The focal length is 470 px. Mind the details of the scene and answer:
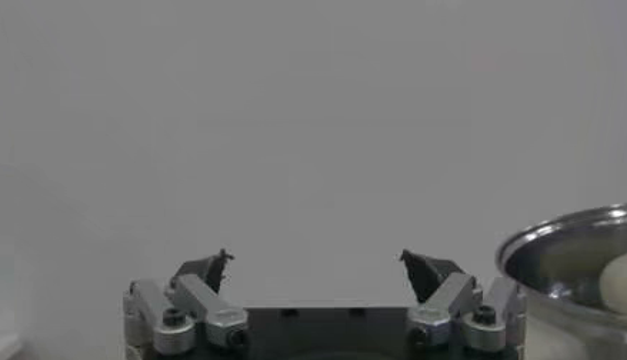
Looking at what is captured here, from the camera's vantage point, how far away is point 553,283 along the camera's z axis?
0.447 metres

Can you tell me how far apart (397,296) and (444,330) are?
21.34 inches

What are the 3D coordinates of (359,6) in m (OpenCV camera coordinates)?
(0.061, -0.231, 0.616)

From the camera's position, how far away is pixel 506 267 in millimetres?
399

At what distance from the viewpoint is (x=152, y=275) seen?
2.178 feet

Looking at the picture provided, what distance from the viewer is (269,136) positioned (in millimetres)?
640

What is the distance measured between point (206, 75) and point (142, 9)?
12.2cm

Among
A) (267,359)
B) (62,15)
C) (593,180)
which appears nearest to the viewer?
(267,359)

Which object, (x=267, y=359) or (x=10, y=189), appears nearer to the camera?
(x=267, y=359)

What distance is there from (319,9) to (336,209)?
0.892 feet

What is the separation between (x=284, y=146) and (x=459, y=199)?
0.831 feet

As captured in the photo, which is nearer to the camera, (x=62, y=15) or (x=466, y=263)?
(x=62, y=15)

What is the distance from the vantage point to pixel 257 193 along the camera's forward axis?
0.652 m

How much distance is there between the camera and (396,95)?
0.637 m

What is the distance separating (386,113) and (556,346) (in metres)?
0.390

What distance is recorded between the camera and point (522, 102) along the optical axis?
0.645 metres

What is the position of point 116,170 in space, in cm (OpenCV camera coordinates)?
(-27.3, -1.3, 63.7)

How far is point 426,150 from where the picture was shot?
65.3cm

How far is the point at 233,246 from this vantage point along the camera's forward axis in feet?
2.176

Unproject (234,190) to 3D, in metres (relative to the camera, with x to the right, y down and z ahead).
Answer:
(-0.109, 0.014, 0.650)

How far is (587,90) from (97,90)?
66.3 centimetres

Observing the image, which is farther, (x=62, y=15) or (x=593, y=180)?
(x=593, y=180)

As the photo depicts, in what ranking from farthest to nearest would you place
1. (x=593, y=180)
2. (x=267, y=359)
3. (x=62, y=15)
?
(x=593, y=180), (x=62, y=15), (x=267, y=359)
